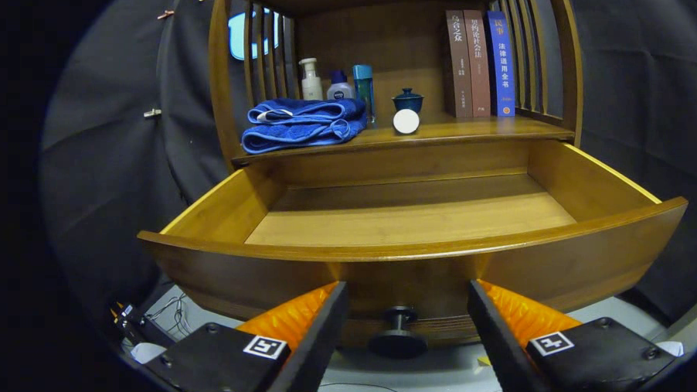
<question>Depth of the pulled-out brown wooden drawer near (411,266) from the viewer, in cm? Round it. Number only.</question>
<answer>13</answer>
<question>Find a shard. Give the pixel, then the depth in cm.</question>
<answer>no shard visible</answer>
